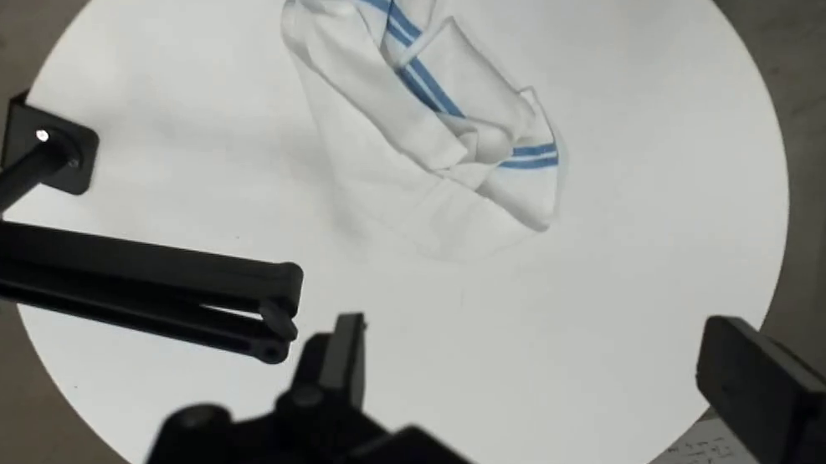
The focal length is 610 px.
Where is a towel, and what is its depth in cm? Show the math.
Position in the image: (413, 132)
Endpoints: (321, 135), (500, 68)
Apparent size = sqrt((500 - 321)^2 + (135 - 68)^2) = 191 px
Real size: about 18.3 cm
Distance from the camera = focal length * real size / apparent size = 610 * 18.3 / 191 = 58.4 cm
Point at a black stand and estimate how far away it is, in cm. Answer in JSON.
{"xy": [71, 253], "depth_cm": 47.1}
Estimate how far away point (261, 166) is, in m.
0.65
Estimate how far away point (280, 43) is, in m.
0.59
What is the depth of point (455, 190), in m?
0.61
